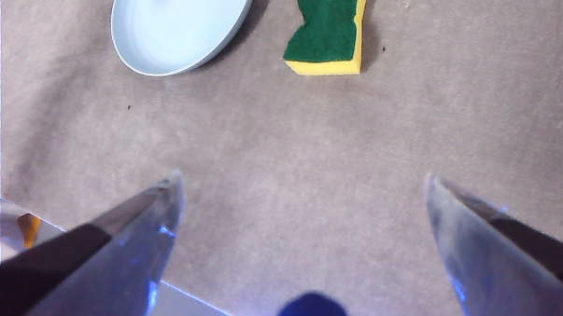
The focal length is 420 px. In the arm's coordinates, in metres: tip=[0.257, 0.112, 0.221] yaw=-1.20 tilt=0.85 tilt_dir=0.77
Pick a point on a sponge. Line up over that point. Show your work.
Sponge: at (324, 47)
Going straight down, the gripper lands at: (418, 239)
Offset right in the image ≈ -0.056 m
Offset up in the image ≈ 0.152 m
Image right, in the arm's axes = (cos(yaw), sin(yaw)) = (cos(-1.20), sin(-1.20)) = (0.362, -0.932)
Image up, in the arm's axes = (-sin(yaw), cos(yaw)) = (0.932, 0.362)
Move = offset right * image right + offset up * image up = -0.056 * (0.362, -0.932) + 0.152 * (0.932, 0.362) = (0.121, 0.107) m
New position = tip + move = (0.257, 0.112) + (0.121, 0.107) = (0.378, 0.219) m
Length of the move = sqrt(0.121^2 + 0.107^2) = 0.162 m
Lined up to begin with (within 0.02 m)? 0.162 >= 0.02, so no
